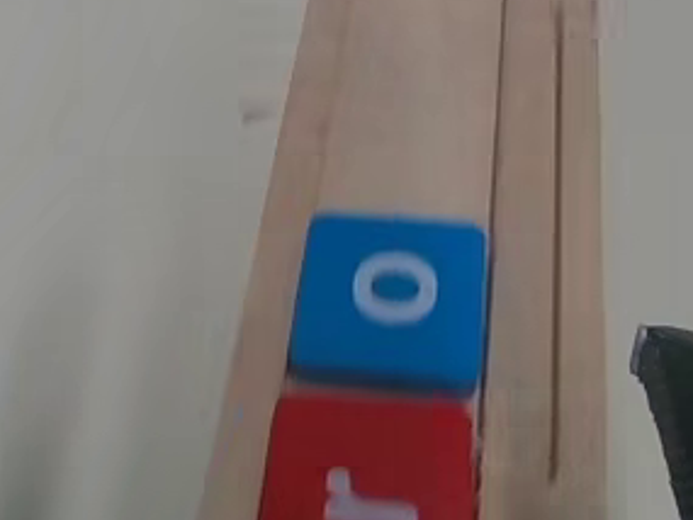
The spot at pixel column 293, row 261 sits 169 mm from the camera.
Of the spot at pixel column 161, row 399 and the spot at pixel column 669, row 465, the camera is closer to the spot at pixel column 669, row 465.
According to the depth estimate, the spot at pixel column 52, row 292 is 173 mm from the camera.
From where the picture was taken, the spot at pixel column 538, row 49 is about 199 mm away.
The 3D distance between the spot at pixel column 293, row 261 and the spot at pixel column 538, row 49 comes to 71 mm.
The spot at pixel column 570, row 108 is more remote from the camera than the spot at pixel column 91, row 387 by 28 mm.
